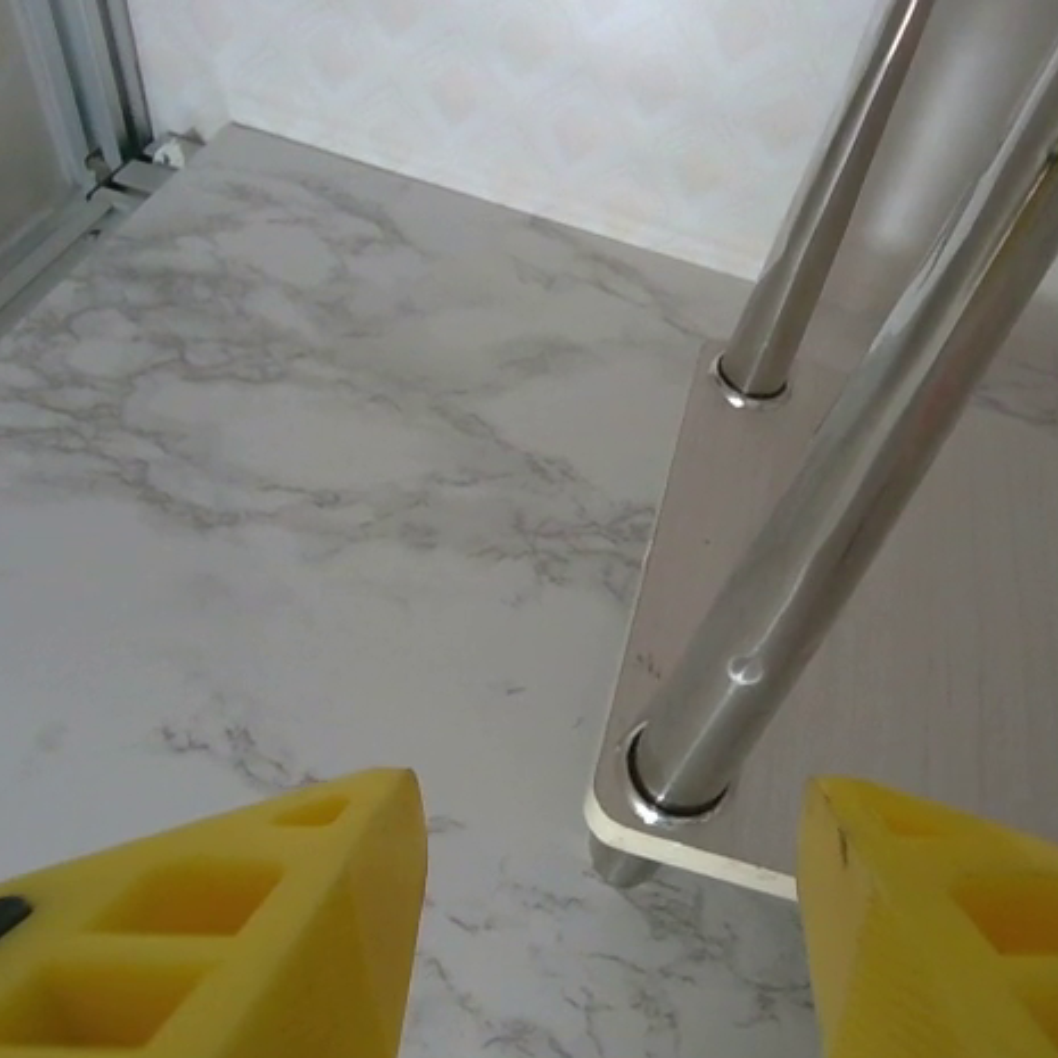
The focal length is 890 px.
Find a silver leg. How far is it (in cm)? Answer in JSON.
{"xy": [754, 365], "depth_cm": 31.9}
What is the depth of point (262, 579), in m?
0.32
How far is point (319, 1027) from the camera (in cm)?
6.6
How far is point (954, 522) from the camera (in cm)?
30.8
